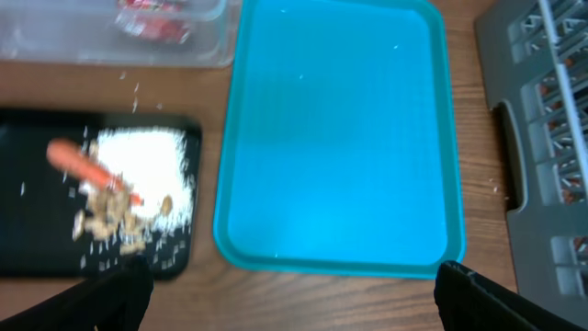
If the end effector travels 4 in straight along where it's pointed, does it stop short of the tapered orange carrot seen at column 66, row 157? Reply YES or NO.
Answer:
YES.
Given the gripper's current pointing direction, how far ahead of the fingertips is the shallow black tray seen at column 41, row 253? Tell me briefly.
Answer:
7.1 in or so.
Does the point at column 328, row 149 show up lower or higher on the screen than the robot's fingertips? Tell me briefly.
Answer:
The point at column 328, row 149 is higher in the photo.
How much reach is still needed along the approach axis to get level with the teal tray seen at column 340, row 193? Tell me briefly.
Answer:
Still 9.9 in.
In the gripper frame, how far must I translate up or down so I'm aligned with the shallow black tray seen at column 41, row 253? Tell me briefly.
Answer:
The gripper should go 6.2 in down.
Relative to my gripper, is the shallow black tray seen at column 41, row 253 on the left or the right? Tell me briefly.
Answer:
Left!
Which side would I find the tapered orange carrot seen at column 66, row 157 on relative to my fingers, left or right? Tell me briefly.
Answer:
Pretty sure it's left.
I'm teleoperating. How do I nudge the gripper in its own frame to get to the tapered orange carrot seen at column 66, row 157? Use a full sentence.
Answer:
It's 10.1 in to the left, 2.6 in down and 9.1 in forward in the gripper's frame.
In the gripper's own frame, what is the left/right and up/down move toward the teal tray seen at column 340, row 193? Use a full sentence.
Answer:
The gripper should go 2.3 in to the right and 4.9 in down.
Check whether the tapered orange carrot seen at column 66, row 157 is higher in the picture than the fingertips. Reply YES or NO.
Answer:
YES.
